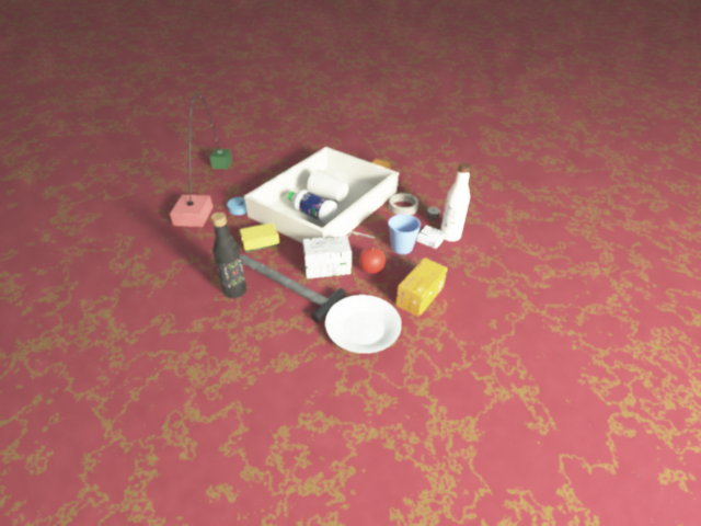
| the cup at 326,185 / the bottle at 457,205 distance | 0.41 meters. |
| camera range to the bottle at 457,205 | 1.21 meters. |
| Euclidean the surface at 353,351–the box at 326,256 | 0.27 meters. |
| depth of the box at 326,256 | 1.12 meters. |
| the cup at 326,185 depth | 1.37 meters. |
| est. distance the surface at 383,151 to the surface at 380,261 | 0.71 meters. |
| the surface at 360,187 → the surface at 345,228 length | 0.27 meters. |
| measured depth of the surface at 412,187 | 1.50 meters. |
